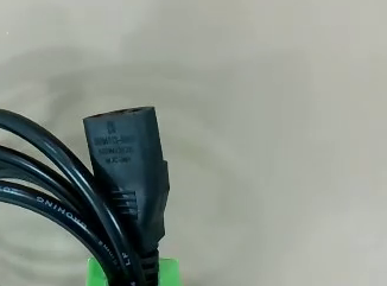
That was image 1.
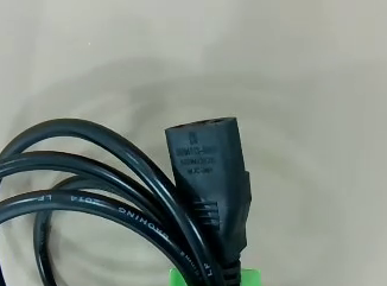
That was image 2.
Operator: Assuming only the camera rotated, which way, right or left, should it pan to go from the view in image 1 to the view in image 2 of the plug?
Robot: Left.
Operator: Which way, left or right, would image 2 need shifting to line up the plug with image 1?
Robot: Left.
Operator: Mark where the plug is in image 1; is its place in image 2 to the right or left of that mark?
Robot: Right.
